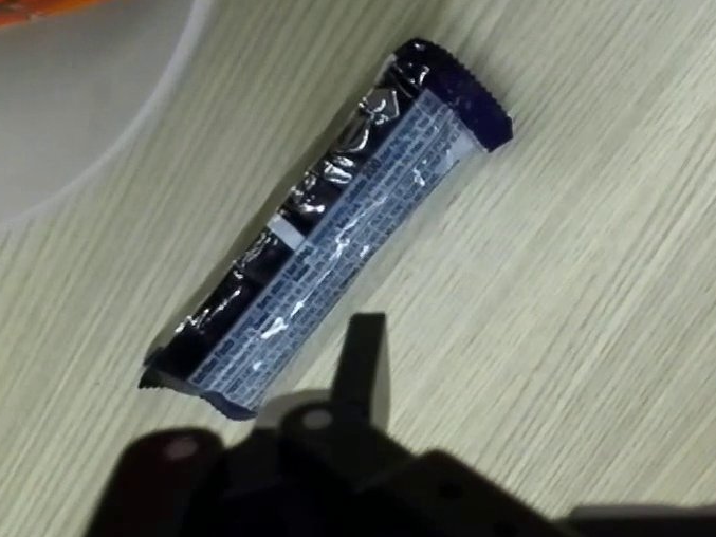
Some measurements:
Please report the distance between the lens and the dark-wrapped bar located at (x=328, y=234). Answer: The dark-wrapped bar located at (x=328, y=234) sits about 26.0 cm away.
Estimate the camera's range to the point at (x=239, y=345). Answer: Close to 27.8 cm.
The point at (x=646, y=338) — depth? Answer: The depth is 29.1 cm.
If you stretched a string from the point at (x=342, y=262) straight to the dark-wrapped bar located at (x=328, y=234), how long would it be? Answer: About 1.1 cm.
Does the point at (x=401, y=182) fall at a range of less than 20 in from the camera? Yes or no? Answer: Yes.
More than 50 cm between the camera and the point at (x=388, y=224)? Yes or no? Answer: No.
